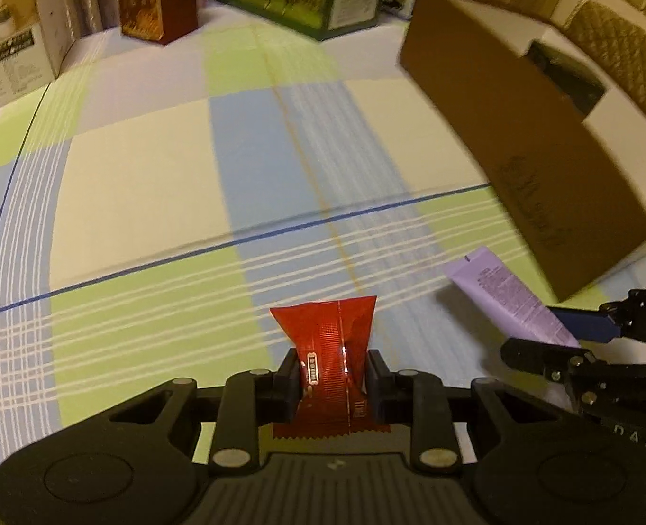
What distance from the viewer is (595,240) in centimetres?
19.4

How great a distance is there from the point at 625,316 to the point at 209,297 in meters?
0.264

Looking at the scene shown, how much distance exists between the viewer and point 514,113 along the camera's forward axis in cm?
24.1

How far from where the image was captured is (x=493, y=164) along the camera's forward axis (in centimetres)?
28.4

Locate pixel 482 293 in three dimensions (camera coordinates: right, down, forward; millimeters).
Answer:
(86, 16, 178)

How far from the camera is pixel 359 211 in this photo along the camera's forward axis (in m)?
0.261

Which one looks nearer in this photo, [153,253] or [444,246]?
[153,253]

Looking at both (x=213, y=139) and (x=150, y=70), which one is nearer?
(x=213, y=139)

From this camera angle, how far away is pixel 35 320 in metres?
0.184

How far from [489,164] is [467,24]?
0.450 feet

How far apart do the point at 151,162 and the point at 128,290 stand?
0.375ft

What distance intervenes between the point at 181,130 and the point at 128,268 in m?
0.138

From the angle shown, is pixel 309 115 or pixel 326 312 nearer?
pixel 326 312

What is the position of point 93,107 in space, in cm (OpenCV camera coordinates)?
(-24.3, -16.4, 29.0)

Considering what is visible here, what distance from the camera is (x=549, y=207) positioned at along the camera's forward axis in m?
0.232

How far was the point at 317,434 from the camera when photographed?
12.7cm

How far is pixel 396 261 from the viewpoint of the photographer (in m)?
0.243
